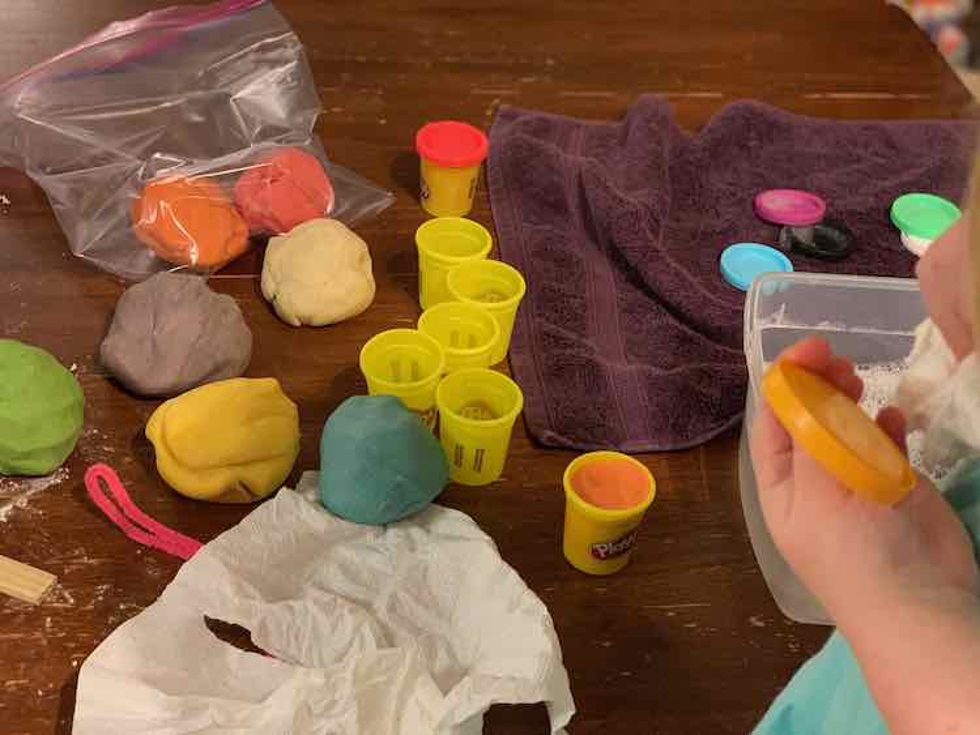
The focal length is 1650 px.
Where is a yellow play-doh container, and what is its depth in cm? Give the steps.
Location: (601, 524)
Endpoints: (595, 573), (609, 452)
Size in pixels = √((609 − 595)² + (573 − 452)²) = 122 px
Real size ≈ 7.4 cm
Depth = focal length × real size ÷ size in pixels = 1650 × 7.4 ÷ 122 = 100.1 cm
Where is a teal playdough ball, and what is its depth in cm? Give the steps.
Location: (379, 461)
Endpoints: (333, 411), (421, 509)
Size in pixels = √((421 − 333)² + (509 − 411)²) = 132 px
Real size ≈ 8.0 cm
Depth = focal length × real size ÷ size in pixels = 1650 × 8.0 ÷ 132 = 100.0 cm
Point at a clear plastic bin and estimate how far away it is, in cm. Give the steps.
Location: (851, 336)
Endpoints: (778, 605), (846, 276)
Size in pixels = √((846 − 778)² + (605 − 276)²) = 336 px
Real size ≈ 22.4 cm
Depth = focal length × real size ÷ size in pixels = 1650 × 22.4 ÷ 336 = 110.0 cm
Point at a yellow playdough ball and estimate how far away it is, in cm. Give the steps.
Location: (226, 440)
Endpoints: (157, 452), (298, 427)
Size in pixels = √((298 − 157)² + (452 − 427)²) = 143 px
Real size ≈ 8.9 cm
Depth = focal length × real size ÷ size in pixels = 1650 × 8.9 ÷ 143 = 102.7 cm
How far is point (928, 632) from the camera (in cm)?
71.8
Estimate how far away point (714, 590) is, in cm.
101.0
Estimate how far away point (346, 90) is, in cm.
144.1
